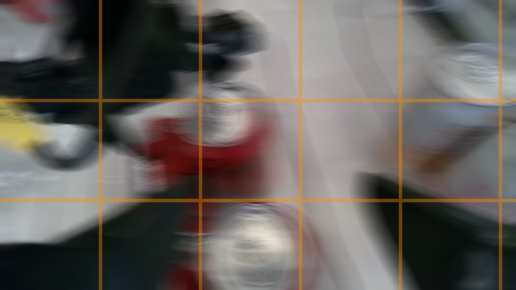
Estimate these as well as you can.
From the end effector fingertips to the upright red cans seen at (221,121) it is 9.5 cm.
